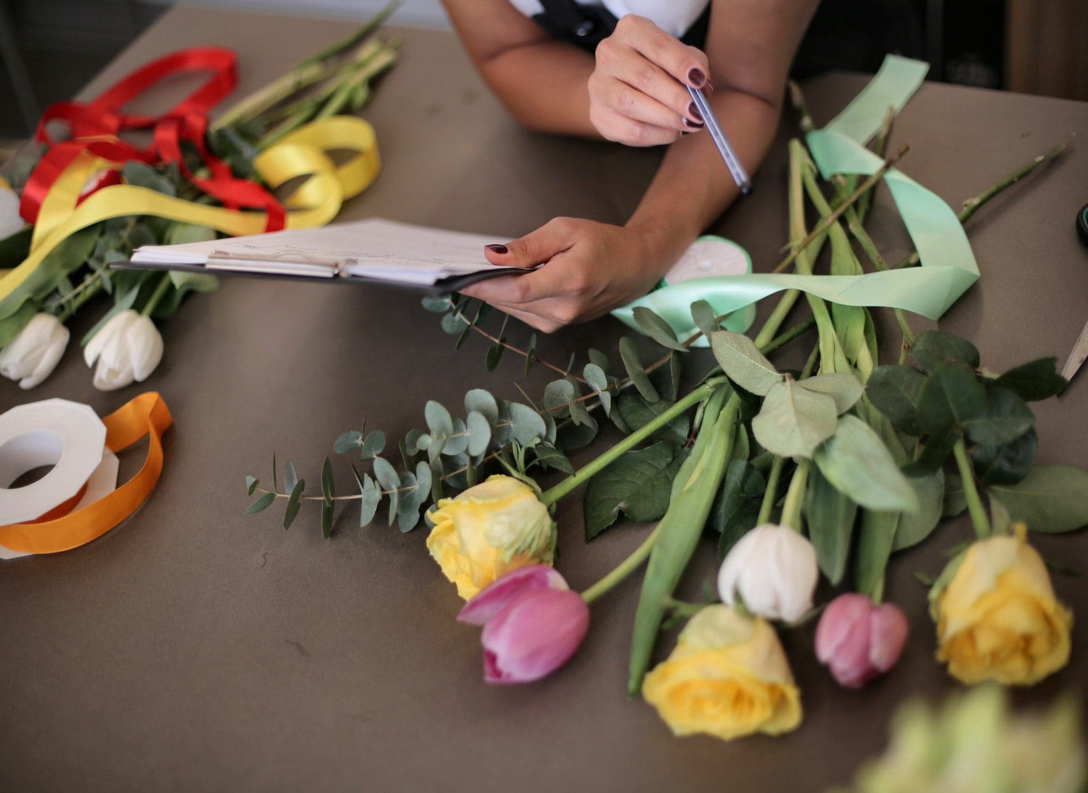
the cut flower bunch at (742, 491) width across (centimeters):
44.8
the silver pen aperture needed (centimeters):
0.9
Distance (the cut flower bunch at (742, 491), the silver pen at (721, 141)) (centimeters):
24.7
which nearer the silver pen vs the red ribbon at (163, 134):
silver pen
